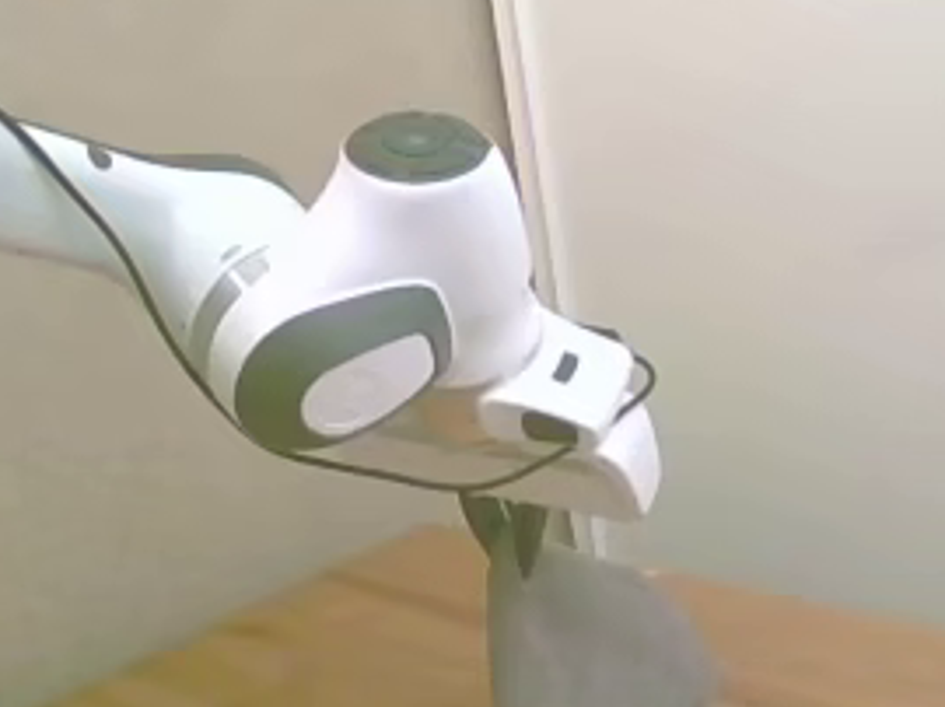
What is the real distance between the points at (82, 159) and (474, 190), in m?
0.183
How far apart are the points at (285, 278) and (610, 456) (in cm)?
21.0
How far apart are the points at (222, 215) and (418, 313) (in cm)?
11.7
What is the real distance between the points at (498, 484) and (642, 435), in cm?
9.9
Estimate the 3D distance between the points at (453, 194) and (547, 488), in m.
0.222
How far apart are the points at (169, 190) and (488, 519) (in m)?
0.290
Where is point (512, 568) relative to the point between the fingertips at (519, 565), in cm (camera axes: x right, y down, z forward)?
-0.4, 0.1, -1.2
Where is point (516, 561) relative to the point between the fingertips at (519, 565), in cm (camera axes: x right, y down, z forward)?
-0.1, -0.5, -2.1
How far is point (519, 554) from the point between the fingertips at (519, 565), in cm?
3.0
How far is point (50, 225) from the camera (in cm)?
64.2
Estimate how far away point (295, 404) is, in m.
0.639
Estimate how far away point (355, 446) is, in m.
0.836
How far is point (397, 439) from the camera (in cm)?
81.8
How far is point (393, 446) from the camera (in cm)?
82.4
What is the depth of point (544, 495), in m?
0.813
